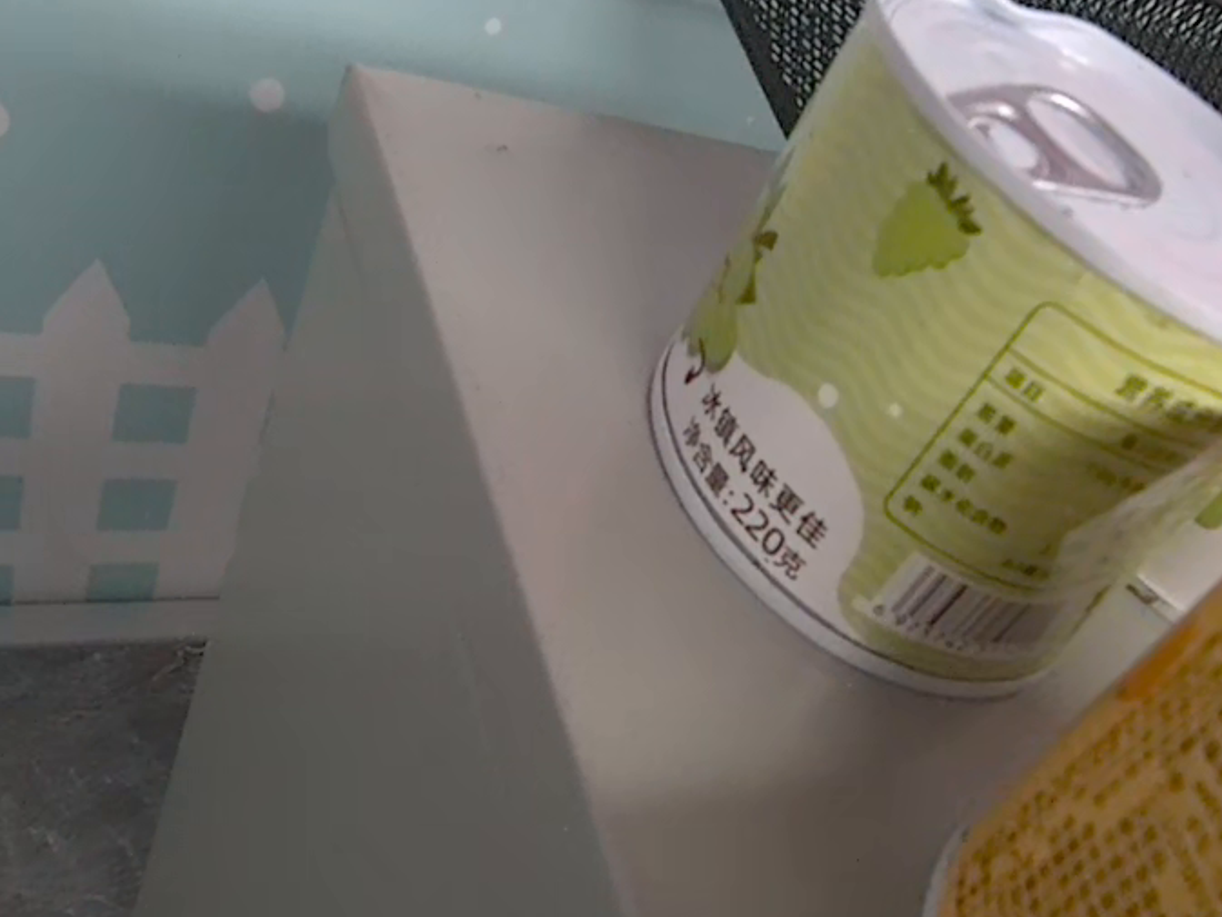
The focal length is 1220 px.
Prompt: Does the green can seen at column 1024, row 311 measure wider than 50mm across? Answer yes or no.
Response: Yes

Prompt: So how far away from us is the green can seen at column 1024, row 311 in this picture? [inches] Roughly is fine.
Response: 5in

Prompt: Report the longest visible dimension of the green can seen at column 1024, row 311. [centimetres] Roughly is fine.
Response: 9cm

